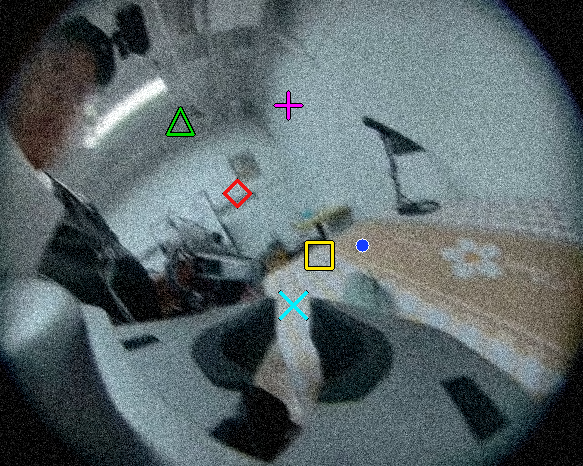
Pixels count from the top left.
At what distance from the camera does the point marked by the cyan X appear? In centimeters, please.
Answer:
40 cm.
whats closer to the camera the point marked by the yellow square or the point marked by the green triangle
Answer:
The point marked by the yellow square.
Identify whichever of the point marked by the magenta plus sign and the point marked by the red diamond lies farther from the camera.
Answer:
The point marked by the red diamond.
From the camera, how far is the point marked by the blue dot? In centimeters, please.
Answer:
53 cm.
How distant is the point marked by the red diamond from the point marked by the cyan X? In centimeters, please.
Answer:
238 cm.
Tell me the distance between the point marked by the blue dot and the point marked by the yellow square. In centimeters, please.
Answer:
20 cm.
